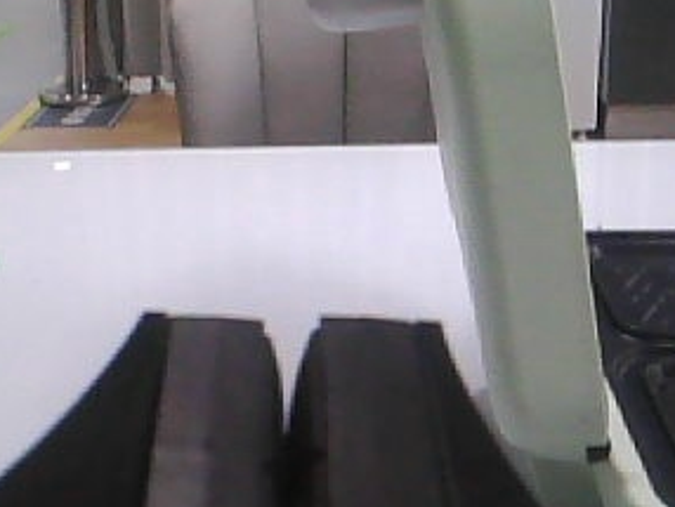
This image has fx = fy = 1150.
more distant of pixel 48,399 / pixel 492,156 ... Pixel 48,399.
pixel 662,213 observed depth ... 78.6 centimeters.
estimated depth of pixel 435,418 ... 9.9 centimeters.
